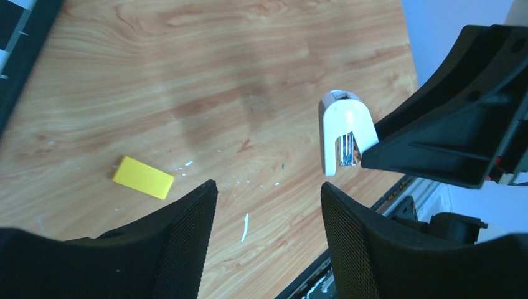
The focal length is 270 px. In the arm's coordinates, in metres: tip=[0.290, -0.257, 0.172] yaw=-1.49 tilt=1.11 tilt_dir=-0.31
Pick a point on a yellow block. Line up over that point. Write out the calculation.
Yellow block: at (136, 175)
Going straight down, the gripper lands at: (173, 181)
Offset right in the picture ~ -0.038 m
Offset up in the picture ~ 0.005 m
Picture right, in the arm's axes = (cos(yaw), sin(yaw)) = (cos(-1.49), sin(-1.49)) = (0.081, -0.997)
Picture up, in the arm's axes = (-sin(yaw), cos(yaw)) = (0.997, 0.081)
Move = offset right * picture right + offset up * picture up = -0.038 * (0.081, -0.997) + 0.005 * (0.997, 0.081) = (0.002, 0.038) m
Goal = tip + move = (0.290, -0.257) + (0.002, 0.038) = (0.292, -0.219) m
Distance to move = sqrt(0.002**2 + 0.038**2) = 0.038 m
Lined up before moving (within 0.02 m)? 0.038 >= 0.02, so no
